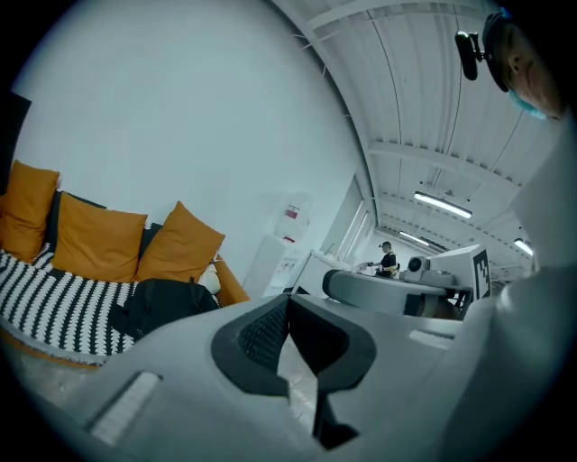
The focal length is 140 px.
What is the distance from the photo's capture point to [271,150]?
3.544 feet

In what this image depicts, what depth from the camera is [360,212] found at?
3.819 meters

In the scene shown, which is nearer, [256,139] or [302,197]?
[256,139]

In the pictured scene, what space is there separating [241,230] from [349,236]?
3453 mm

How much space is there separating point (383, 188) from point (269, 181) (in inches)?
136.08

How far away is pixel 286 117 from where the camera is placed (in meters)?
1.036

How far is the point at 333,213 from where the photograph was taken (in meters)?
2.232

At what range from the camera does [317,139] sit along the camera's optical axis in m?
1.392

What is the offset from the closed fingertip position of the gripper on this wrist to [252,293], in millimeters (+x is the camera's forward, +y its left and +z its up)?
(1141, 363, -587)

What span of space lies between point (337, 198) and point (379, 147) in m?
1.167

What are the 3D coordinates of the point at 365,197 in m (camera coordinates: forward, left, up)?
(3.547, -2.195, 0.913)

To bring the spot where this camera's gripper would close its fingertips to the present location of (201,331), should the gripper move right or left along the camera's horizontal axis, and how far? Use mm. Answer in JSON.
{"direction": "left", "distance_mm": 53}

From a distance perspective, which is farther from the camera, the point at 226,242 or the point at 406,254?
the point at 406,254

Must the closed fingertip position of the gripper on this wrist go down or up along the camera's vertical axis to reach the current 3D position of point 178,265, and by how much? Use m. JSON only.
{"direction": "down", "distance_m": 0.160}

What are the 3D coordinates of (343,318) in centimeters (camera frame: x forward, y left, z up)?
(6.9, -3.3, -5.3)

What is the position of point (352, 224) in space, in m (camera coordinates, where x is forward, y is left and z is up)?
(3.659, -1.794, 0.136)

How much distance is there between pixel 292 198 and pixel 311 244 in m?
0.988

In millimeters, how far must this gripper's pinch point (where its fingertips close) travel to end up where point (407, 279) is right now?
122

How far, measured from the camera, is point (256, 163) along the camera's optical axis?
103.5 cm

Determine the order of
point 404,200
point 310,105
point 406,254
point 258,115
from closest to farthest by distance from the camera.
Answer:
1. point 258,115
2. point 310,105
3. point 404,200
4. point 406,254

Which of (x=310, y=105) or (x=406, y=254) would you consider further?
(x=406, y=254)

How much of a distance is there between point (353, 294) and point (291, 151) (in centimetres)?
138.8

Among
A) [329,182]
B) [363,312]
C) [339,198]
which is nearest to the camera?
[363,312]

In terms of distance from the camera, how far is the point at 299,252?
1.318 m

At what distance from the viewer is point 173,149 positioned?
2.001 feet

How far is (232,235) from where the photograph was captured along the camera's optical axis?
1.108 m

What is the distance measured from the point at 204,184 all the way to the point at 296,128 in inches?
39.07
